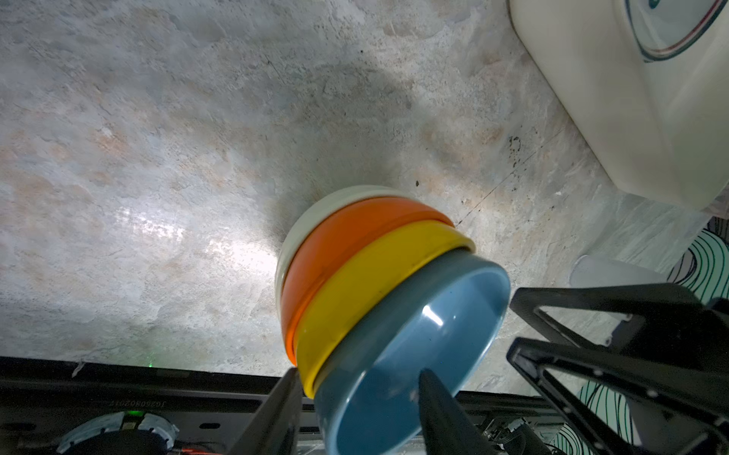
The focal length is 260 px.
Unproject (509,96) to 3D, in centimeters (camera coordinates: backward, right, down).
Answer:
(-22.6, 13.4, -11.4)

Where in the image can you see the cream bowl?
[311, 212]

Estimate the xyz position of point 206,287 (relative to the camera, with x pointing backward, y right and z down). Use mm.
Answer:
(-183, -108, 35)

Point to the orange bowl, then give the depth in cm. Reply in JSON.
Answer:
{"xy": [331, 243], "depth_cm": 11.9}

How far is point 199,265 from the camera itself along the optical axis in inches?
6.92

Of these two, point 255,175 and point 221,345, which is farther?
point 221,345

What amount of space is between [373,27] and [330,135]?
0.223 feet

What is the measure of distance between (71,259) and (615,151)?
17.69 inches

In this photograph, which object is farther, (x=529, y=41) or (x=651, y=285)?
(x=529, y=41)

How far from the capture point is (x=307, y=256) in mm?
123

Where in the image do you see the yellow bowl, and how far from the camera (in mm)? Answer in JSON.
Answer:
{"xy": [355, 283], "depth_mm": 106}

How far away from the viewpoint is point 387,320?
0.094 meters

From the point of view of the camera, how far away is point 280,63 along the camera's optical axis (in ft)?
0.500

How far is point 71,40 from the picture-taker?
0.387 ft

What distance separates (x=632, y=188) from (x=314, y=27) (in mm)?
393

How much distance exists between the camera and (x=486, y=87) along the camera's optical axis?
0.700ft

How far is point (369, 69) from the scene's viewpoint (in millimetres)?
173

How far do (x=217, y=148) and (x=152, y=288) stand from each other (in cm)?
9.8

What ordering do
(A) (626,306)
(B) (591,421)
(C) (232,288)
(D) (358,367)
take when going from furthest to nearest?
(C) (232,288) → (A) (626,306) → (B) (591,421) → (D) (358,367)

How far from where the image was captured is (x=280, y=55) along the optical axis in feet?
0.494
